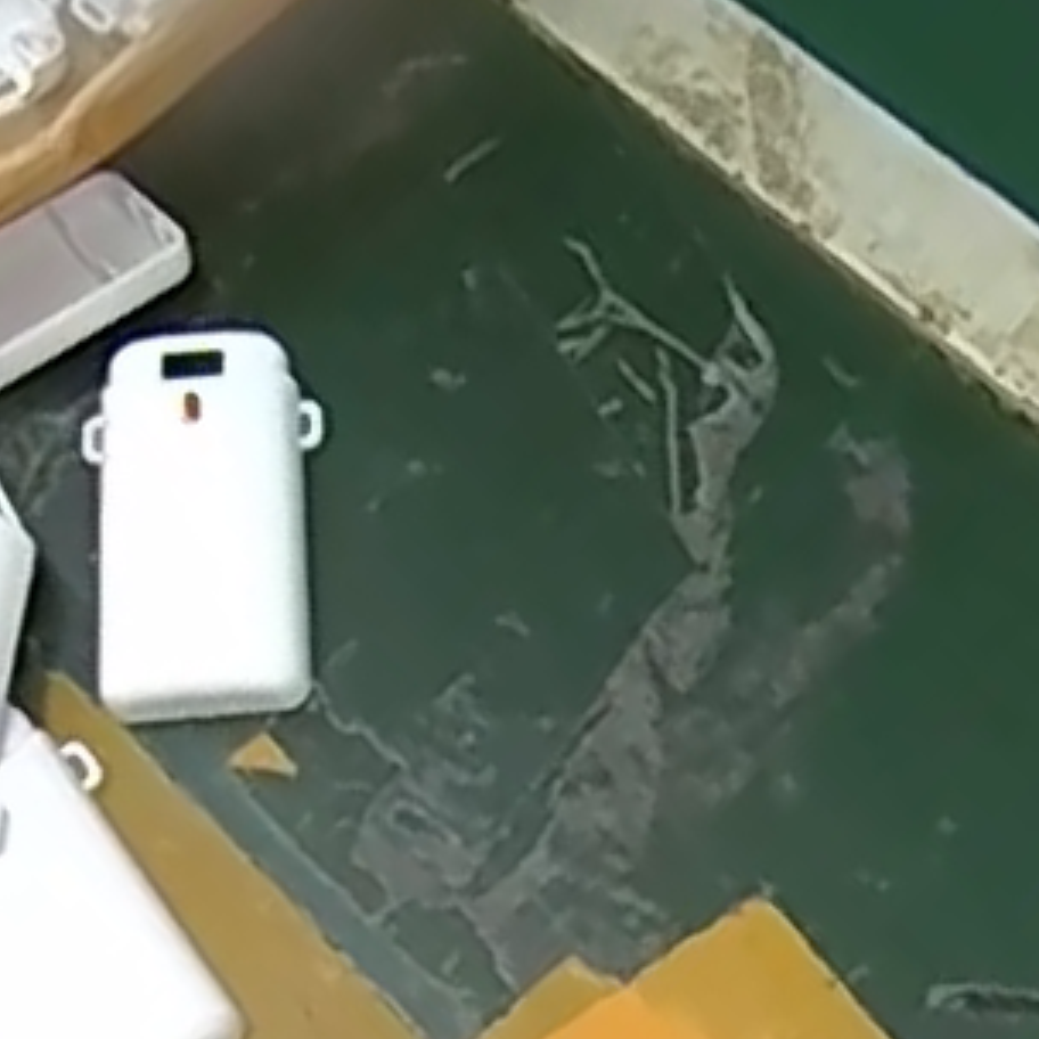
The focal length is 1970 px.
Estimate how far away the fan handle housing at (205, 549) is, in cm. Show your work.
Edge pixels: (197, 330), (222, 719)
True size ≈ 8.7 cm
Apparent size = √((222 − 197)² + (719 − 330)²) = 390 px
Depth = focal length × true size ÷ apparent size = 1970 × 8.7 ÷ 390 = 43.9 cm
